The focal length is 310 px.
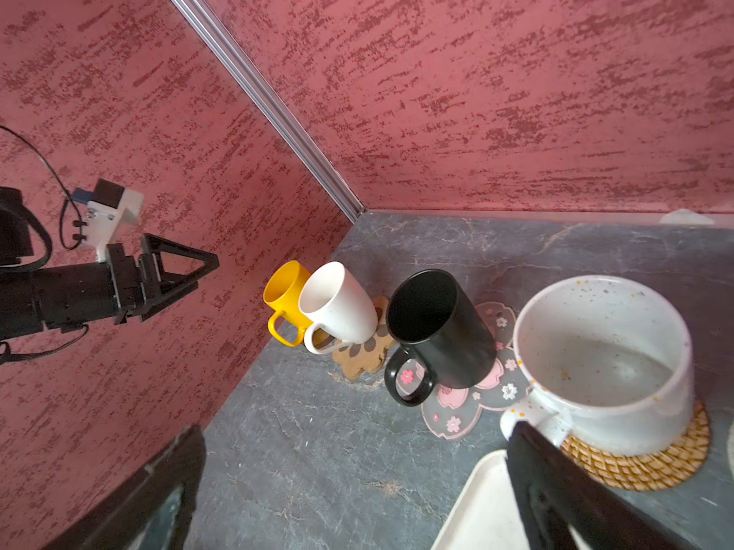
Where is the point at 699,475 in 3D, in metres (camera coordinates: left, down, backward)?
(-0.217, 0.122, -0.217)

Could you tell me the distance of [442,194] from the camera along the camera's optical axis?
54.4 centimetres

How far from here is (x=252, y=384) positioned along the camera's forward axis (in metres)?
0.580

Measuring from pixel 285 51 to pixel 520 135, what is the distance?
0.378 meters

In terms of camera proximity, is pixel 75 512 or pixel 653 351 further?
pixel 75 512

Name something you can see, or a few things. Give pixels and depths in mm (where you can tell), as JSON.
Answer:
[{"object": "black mug", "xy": [440, 328]}, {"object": "speckled white mug", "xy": [603, 367], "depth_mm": 268}, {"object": "woven rattan coaster", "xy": [648, 461], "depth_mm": 229}, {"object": "pink flower coaster", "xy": [465, 404], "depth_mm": 327}]

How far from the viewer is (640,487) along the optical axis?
22.5 cm

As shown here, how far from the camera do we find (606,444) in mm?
215

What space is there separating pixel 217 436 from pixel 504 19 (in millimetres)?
682

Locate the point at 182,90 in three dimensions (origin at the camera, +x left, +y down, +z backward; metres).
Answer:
(0.330, -0.309, -0.528)

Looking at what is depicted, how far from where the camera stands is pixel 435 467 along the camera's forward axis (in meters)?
0.311

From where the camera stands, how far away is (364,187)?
685 millimetres

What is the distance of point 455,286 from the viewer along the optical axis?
29.2 centimetres

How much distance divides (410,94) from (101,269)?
41.0 cm

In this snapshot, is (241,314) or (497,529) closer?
(497,529)

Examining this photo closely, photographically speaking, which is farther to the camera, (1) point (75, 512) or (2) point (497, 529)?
(1) point (75, 512)

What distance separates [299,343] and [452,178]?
35.9 centimetres

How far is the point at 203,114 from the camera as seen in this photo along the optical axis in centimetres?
55.5
